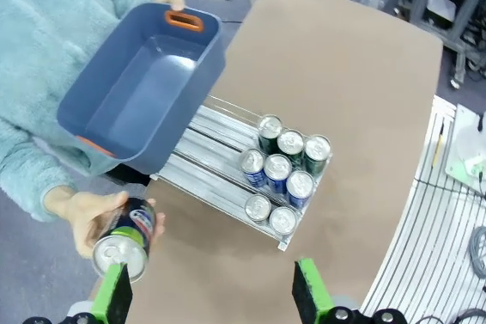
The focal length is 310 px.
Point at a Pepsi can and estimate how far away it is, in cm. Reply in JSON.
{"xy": [276, 164], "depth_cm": 57.7}
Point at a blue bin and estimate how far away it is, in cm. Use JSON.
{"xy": [139, 91], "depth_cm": 58.1}
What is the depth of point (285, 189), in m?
0.643
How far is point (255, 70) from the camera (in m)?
0.804
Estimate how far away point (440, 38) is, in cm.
144.0
